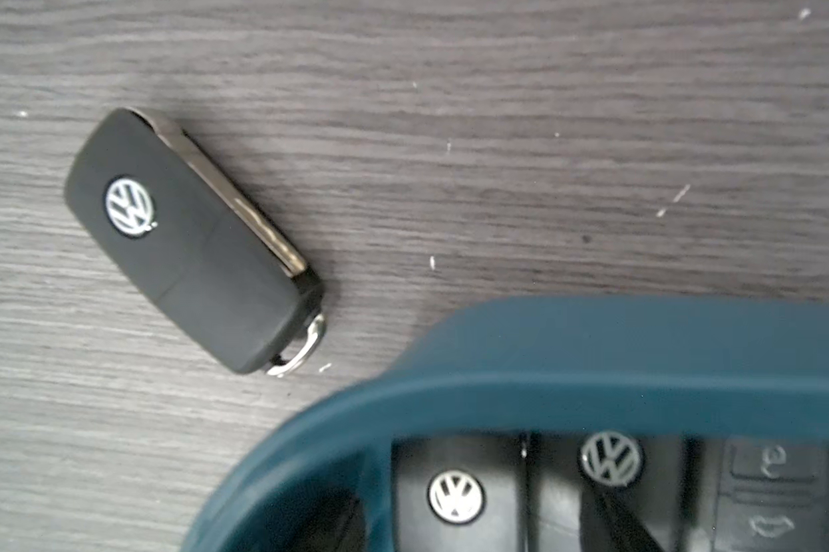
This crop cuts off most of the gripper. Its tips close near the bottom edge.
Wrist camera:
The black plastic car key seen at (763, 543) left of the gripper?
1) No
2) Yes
1
